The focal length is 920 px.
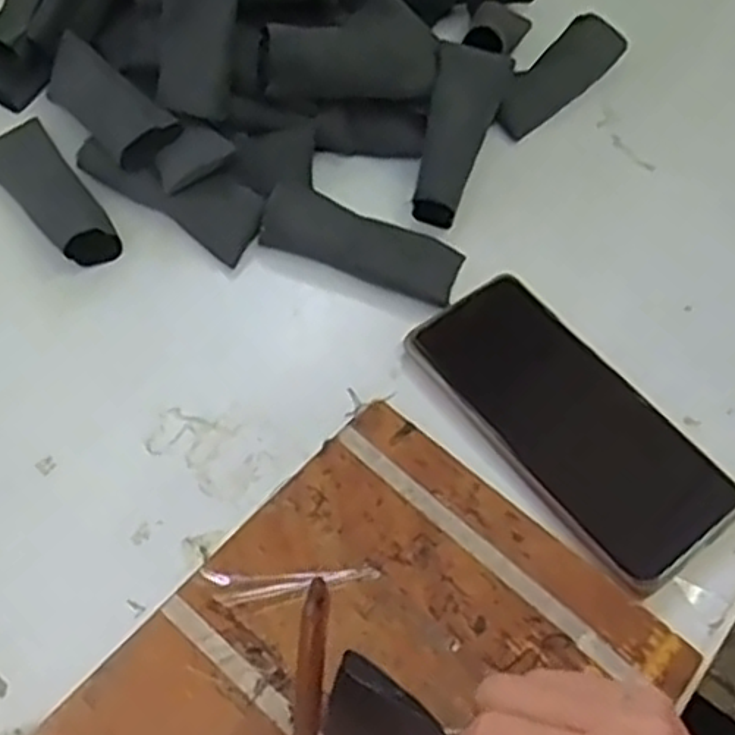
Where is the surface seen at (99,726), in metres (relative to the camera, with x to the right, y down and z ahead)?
(-0.102, 0.137, 0.346)

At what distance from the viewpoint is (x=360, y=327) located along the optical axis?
469 millimetres

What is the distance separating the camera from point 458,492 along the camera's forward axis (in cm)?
41.8

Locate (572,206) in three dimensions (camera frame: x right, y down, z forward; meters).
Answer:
(0.118, -0.093, 0.538)

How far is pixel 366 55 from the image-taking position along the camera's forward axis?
50.5 cm

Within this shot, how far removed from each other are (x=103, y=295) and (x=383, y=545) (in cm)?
19.1

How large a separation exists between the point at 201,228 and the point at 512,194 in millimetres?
185

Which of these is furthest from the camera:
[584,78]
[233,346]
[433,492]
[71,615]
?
[584,78]

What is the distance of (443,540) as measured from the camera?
1.329ft

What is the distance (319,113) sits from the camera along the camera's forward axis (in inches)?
20.23

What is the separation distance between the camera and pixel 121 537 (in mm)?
399

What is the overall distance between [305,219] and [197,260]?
61 mm

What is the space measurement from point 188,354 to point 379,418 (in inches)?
3.98

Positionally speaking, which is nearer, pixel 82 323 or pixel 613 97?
pixel 82 323

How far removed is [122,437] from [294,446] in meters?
0.080

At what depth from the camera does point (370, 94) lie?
1.675ft

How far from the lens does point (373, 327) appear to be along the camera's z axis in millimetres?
469

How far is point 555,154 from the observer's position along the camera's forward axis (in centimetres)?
55.7

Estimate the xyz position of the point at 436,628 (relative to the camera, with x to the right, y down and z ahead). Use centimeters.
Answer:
(2.8, 10.8, 38.4)

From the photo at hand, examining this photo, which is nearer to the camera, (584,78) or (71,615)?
(71,615)

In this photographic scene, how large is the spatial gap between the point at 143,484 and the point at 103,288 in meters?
0.112

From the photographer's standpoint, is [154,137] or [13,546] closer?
[13,546]

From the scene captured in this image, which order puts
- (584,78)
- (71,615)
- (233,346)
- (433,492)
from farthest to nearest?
(584,78)
(233,346)
(433,492)
(71,615)
